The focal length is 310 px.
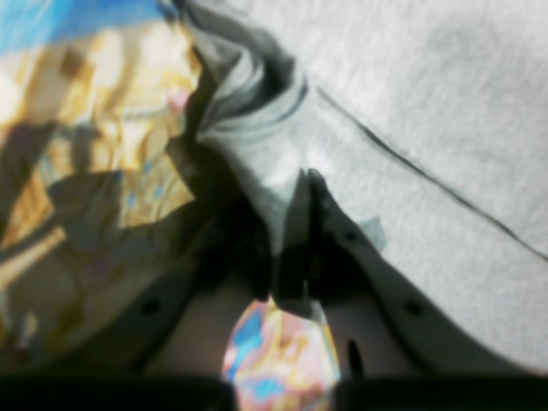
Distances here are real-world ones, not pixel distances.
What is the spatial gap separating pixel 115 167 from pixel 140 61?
0.112 feet

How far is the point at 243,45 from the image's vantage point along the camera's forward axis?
10.0cm

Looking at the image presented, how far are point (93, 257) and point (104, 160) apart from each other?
3.2 centimetres

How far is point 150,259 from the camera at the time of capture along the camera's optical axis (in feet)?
0.364

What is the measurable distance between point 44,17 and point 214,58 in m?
0.047

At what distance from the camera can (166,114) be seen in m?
0.104

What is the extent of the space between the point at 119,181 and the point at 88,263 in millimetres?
29

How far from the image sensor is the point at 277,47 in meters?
0.103

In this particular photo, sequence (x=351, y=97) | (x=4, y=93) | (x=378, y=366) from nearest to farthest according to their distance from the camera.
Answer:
(x=378, y=366) < (x=4, y=93) < (x=351, y=97)

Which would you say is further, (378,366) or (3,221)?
(3,221)

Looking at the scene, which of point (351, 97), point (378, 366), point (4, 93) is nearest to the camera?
point (378, 366)

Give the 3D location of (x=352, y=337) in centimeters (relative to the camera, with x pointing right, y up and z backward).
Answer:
(2.0, -3.4, -7.9)

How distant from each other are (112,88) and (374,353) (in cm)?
10.4

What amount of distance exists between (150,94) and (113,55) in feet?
0.047

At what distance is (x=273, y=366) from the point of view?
13.6 cm

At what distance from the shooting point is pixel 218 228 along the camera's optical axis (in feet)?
0.295

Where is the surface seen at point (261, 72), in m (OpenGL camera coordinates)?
(-0.004, 0.043, -0.102)

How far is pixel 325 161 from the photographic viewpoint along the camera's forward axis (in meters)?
0.124

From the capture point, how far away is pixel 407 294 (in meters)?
0.067

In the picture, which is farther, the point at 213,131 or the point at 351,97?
the point at 351,97

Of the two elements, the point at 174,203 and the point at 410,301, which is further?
the point at 174,203

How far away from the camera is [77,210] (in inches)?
3.98

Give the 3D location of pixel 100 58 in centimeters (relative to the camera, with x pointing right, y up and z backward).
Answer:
(-5.2, 4.4, -9.5)
